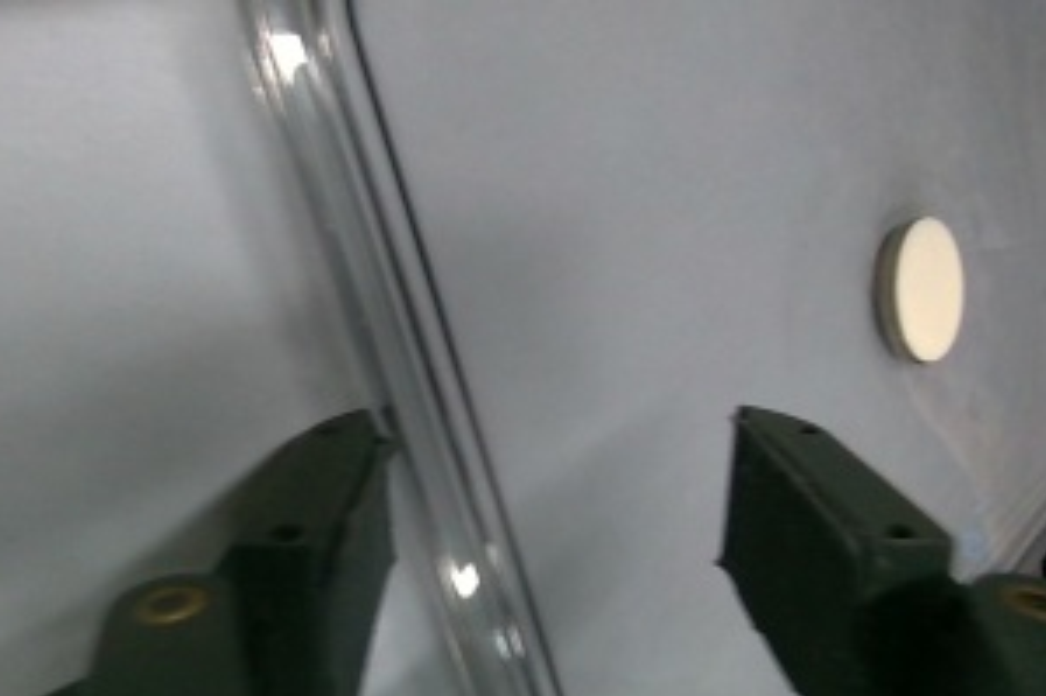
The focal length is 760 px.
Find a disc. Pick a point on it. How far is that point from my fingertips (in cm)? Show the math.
Where the fingertips would meet: at (551, 470), depth: about 11.4 cm
Disc: at (921, 292), depth: about 18.5 cm
Forward = object depth - fingertip depth = 18.5 - 11.4 = 7.1 cm
Right of the fingertips: about 9.7 cm
Down from the fingertips: about -3.9 cm
Straight-line distance = sqrt(forward^2 + right^2 + down^2) = sqrt(7.1^2 + 9.7^2 + (-3.9)^2) = 12.6 cm
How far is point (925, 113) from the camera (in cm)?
19.0
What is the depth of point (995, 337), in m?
0.225
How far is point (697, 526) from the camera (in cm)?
14.7
